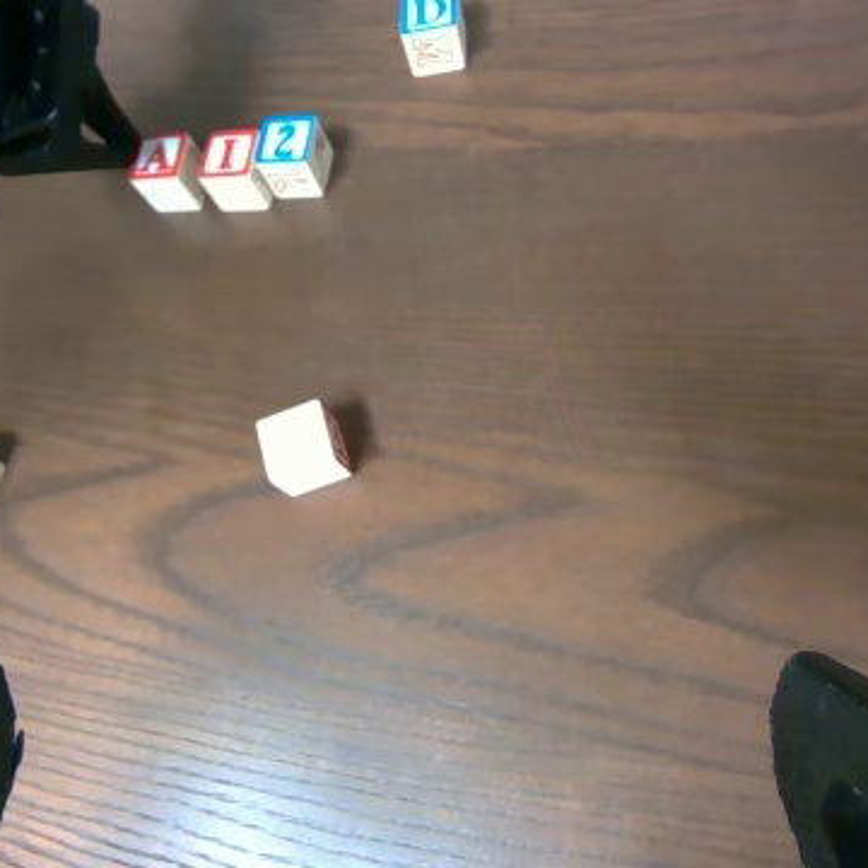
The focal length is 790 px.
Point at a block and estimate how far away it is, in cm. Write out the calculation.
Location: (305, 456)
Opposite edges: (289, 410), (315, 488)
Apparent size = √((315 − 289)² + (488 − 410)²) = 82 px
Real size ≈ 3.7 cm
Depth = focal length × real size / apparent size = 790 × 3.7 / 82 = 35.6 cm
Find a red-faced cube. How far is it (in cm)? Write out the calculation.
Location: (165, 167)
Opposite edges: (167, 133), (167, 210)
Apparent size = 210 − 133 = 77 px
Real size ≈ 4.0 cm
Depth = focal length × real size / apparent size = 790 × 4.0 / 77 = 41.0 cm
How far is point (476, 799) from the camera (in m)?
0.303
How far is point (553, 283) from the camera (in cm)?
36.6
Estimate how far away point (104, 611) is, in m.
0.372
